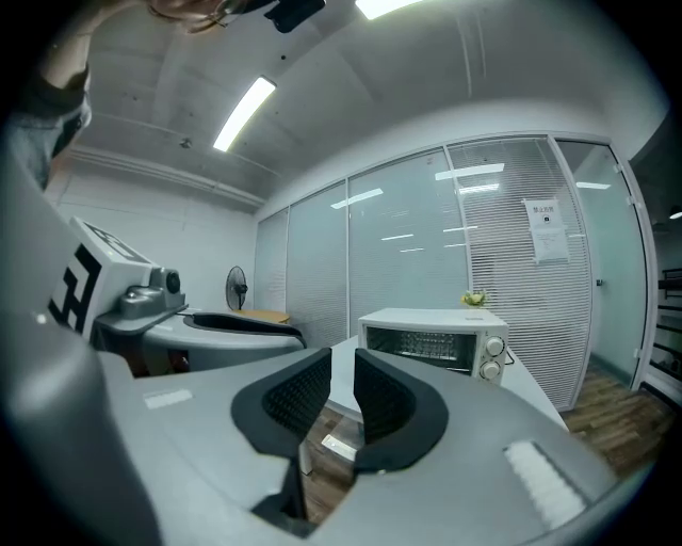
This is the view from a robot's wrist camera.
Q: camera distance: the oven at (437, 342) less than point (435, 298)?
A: Yes.
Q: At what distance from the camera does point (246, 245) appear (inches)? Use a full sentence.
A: From the lens, point (246, 245) is about 117.3 in away.
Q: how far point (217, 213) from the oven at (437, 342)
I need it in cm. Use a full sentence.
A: The vector from point (217, 213) to the oven at (437, 342) has a length of 372.5 cm.
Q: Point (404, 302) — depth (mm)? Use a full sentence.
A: Point (404, 302) is at a depth of 1331 mm.
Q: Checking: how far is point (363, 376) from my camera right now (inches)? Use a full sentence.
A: Relative to the camera, point (363, 376) sits at a depth of 3.8 in.
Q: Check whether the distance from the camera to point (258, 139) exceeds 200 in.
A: No.
